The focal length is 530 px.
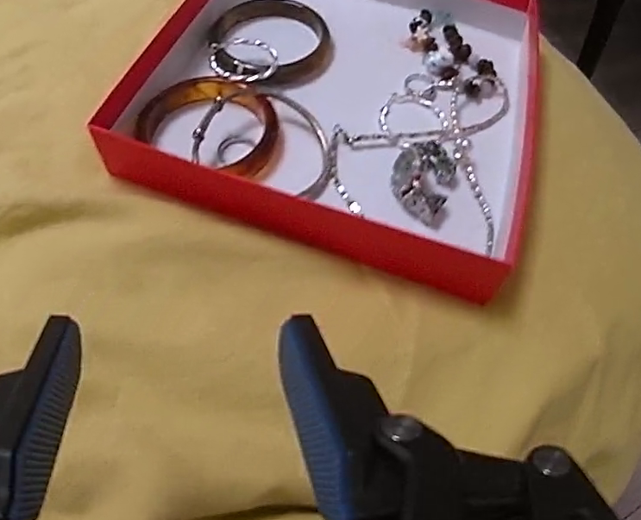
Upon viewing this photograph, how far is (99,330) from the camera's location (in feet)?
0.686

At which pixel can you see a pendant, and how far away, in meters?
(420, 169), 0.252 meters

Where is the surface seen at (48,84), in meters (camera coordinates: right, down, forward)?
(-0.163, -0.107, 0.279)

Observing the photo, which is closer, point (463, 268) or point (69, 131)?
point (463, 268)

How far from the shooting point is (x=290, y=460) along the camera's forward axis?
0.628 feet

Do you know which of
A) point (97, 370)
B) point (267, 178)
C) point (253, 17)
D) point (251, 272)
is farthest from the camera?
point (253, 17)

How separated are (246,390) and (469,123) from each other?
0.185m

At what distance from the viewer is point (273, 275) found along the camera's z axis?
9.02 inches

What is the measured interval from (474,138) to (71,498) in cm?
25.7

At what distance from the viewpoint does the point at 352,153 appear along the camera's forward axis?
0.885ft

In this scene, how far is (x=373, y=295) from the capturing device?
229 millimetres

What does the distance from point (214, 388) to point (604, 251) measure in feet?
0.669

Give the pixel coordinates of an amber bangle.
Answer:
(206, 123)

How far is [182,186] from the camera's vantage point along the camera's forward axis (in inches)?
9.15

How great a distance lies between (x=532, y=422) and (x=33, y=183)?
265 mm

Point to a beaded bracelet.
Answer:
(451, 51)

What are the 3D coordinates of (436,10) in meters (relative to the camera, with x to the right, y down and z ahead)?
(0.086, -0.160, 0.323)

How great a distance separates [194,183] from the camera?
22.8 cm

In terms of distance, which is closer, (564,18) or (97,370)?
(97,370)

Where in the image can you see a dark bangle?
[274, 29]

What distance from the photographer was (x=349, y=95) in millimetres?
289

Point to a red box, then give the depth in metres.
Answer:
(299, 203), 0.212 metres
